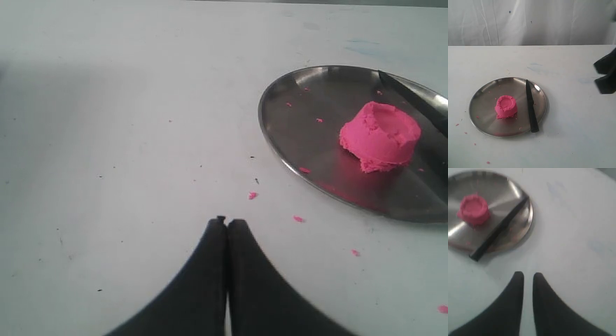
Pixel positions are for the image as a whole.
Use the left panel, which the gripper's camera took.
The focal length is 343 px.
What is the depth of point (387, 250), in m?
0.275
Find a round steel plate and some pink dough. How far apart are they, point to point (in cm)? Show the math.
Round steel plate: at (301, 119), depth: about 40.0 cm
Pink dough: at (381, 135), depth: about 32.9 cm
Gap in the image plane: about 6.4 cm
Depth gap = 40.0 - 32.9 = 7.1 cm
Straight-line distance = sqrt(gap in the image plane^2 + depth gap^2) = sqrt(6.4^2 + 7.1^2) = 9.6 cm
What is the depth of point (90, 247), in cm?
25.3
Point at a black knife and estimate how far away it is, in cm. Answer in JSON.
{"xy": [420, 101], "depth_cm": 44.6}
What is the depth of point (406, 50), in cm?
57.7
